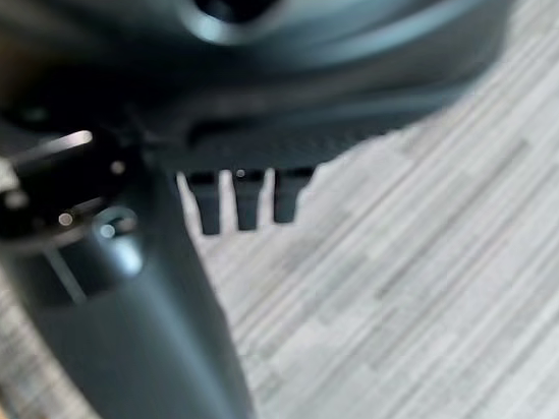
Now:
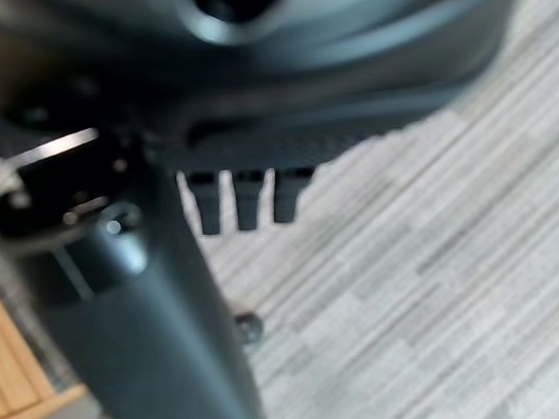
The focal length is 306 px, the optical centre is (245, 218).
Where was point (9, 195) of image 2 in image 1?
on the gripper
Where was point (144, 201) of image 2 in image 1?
on the gripper
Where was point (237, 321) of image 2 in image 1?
hidden
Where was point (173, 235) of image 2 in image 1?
on the gripper
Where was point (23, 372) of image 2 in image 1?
out of view
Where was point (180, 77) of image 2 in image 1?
on the gripper
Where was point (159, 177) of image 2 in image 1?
on the gripper
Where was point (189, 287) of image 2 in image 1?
on the gripper
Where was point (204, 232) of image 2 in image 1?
on the gripper
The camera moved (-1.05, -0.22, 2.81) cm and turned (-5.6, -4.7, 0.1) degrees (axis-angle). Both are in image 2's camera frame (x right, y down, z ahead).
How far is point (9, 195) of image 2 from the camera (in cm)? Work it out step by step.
Match in image 1: it moves with the camera, so can't triangulate
Depth ≈ 6.2 cm
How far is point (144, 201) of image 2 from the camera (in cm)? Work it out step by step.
Match in image 1: it moves with the camera, so can't triangulate
Depth ≈ 6.3 cm
